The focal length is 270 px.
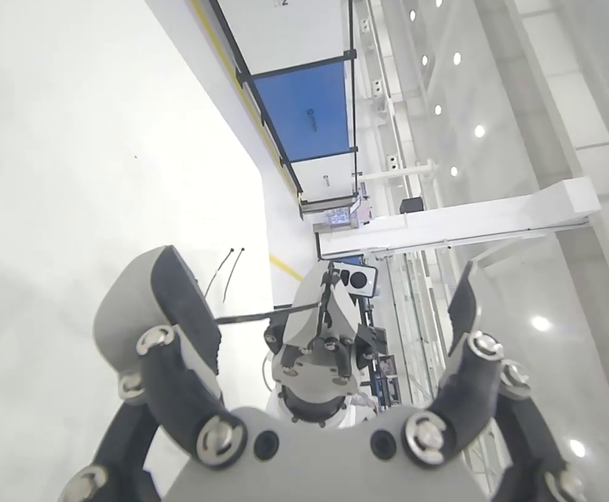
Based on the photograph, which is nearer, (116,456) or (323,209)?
(116,456)

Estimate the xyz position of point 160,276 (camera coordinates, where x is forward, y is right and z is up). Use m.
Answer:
(0.095, -0.048, -0.008)

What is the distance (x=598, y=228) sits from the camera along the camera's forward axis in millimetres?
2553

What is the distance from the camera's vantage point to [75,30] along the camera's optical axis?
0.23m

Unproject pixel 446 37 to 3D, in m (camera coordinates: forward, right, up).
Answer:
(4.094, 2.311, 3.492)

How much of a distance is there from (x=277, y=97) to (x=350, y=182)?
4.862ft

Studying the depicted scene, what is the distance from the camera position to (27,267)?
191 mm

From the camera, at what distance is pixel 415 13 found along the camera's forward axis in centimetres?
464.6

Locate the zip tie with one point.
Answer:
[256,316]

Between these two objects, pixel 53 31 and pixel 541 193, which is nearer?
pixel 53 31

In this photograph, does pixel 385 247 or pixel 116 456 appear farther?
pixel 385 247

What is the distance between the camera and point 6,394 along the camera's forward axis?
0.18m

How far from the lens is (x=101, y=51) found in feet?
0.83

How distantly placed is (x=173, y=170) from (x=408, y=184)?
197.00 inches

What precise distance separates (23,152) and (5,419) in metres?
0.17

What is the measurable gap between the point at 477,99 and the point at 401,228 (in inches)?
89.88

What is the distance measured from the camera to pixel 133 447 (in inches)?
3.16

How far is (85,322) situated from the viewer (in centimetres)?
22.9
